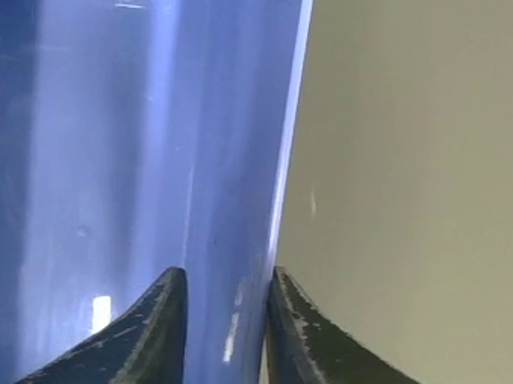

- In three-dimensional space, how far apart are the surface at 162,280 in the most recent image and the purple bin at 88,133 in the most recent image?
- around 2.6 inches
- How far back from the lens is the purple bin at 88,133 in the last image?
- around 6.8 inches
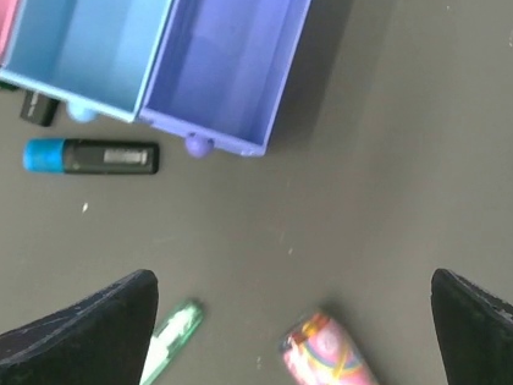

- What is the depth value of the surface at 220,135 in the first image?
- around 6.4 inches
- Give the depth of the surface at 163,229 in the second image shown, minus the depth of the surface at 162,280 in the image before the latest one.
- 9.7 inches
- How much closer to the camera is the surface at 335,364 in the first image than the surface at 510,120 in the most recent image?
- 9.1 inches
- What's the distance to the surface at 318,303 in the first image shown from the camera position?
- around 8.5 inches
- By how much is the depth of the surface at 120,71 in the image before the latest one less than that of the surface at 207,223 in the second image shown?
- 7.6 inches
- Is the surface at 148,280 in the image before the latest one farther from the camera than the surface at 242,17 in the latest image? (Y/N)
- N
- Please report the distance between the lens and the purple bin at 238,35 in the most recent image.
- around 14.0 inches
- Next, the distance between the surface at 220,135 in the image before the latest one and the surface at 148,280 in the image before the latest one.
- around 2.2 inches
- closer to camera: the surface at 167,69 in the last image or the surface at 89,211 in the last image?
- the surface at 167,69 in the last image
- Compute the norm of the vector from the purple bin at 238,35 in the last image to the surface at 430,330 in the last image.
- around 9.9 inches
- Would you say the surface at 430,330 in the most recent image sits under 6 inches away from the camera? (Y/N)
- N
